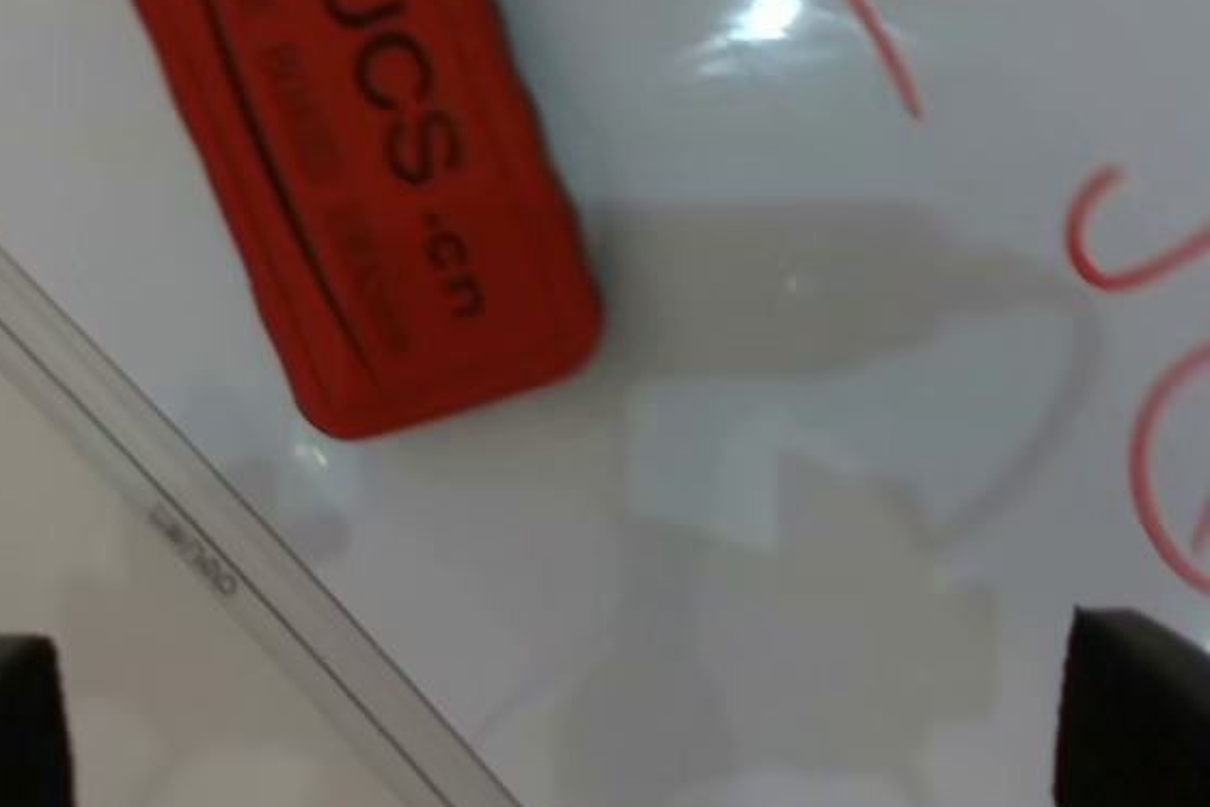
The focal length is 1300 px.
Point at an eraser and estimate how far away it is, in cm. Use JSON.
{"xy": [350, 126], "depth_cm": 22.3}
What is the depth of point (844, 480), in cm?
24.5
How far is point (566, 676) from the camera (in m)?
0.258
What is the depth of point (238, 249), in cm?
23.0
